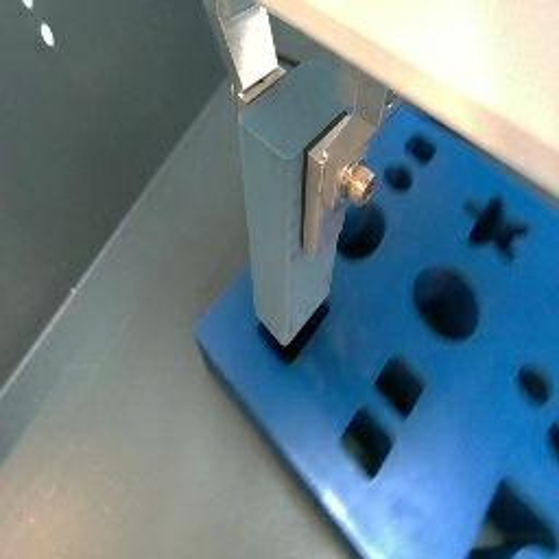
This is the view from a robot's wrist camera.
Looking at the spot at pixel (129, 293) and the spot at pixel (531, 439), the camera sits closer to the spot at pixel (531, 439).
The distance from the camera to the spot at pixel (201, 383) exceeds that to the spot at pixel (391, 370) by 3.6 centimeters.
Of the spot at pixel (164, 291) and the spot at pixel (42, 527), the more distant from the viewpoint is the spot at pixel (164, 291).
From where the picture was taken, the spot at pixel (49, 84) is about 23.9 centimeters away.
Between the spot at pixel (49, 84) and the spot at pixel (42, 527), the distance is 22.4 centimeters.
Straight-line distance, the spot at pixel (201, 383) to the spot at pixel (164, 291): 6.9 centimeters.
